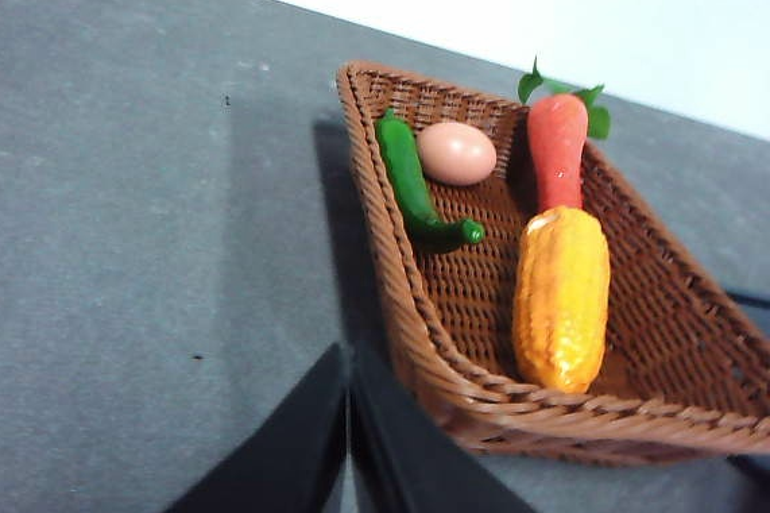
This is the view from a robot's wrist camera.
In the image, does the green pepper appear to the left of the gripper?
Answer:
no
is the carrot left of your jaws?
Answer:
no
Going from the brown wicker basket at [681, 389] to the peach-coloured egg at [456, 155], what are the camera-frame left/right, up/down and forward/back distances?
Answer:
9.3 centimeters to the left, 12.7 centimeters up, 10.9 centimeters forward
